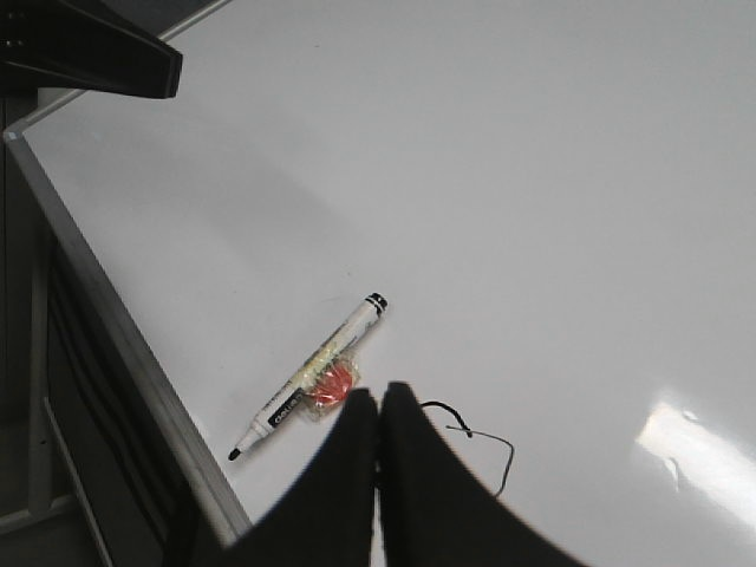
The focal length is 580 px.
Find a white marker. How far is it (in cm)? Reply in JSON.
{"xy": [366, 315], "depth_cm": 39.4}
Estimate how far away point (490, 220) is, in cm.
43.2
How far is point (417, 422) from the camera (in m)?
0.096
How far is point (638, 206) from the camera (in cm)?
41.1
